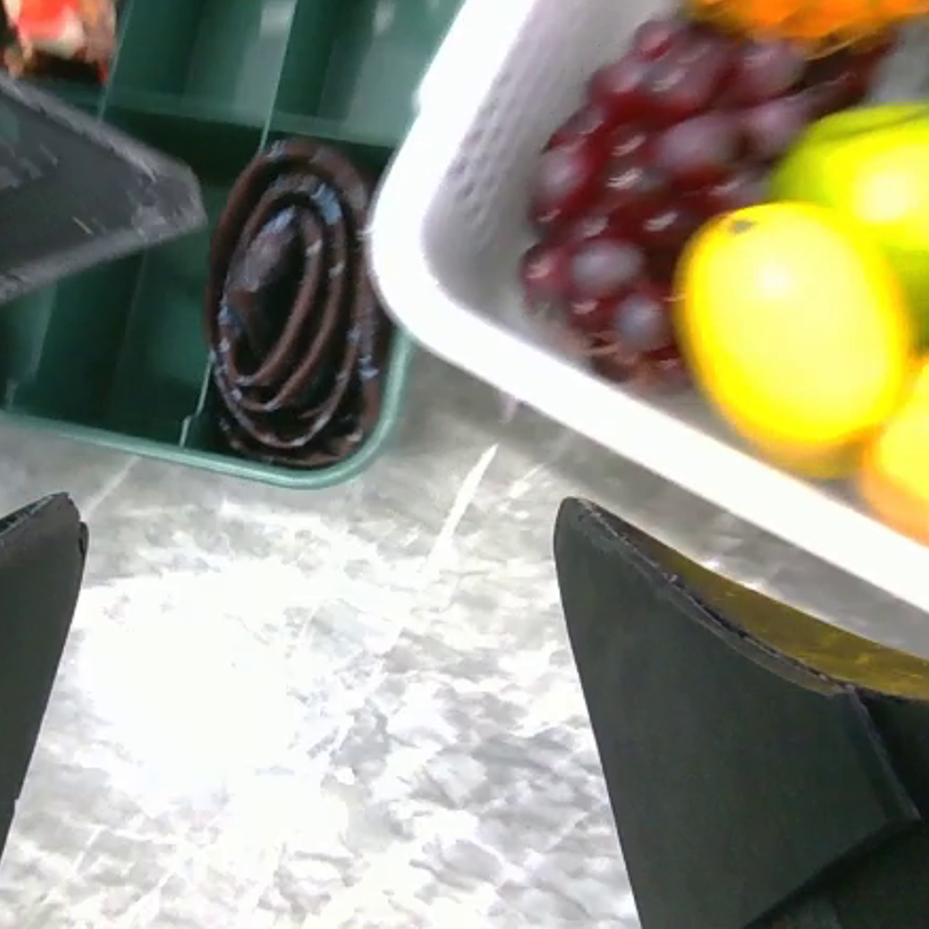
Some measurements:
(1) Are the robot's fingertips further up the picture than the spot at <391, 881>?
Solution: yes
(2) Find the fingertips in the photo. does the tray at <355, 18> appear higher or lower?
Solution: higher
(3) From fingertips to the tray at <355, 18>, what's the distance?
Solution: 0.271 m
